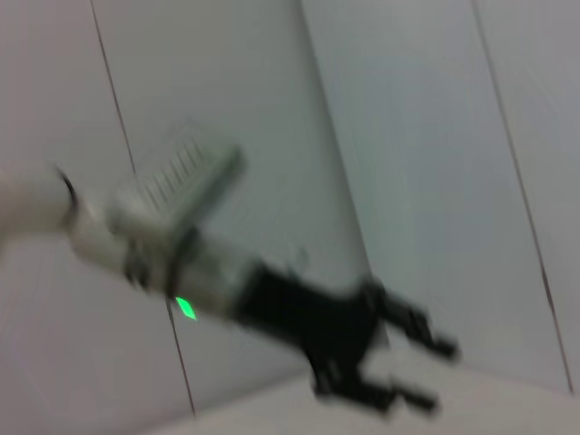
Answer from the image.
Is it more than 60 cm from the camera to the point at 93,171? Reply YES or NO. YES
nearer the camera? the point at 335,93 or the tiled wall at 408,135 the tiled wall at 408,135
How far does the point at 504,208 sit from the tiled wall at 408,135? 19.5 cm
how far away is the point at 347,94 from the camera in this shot 94.1 cm
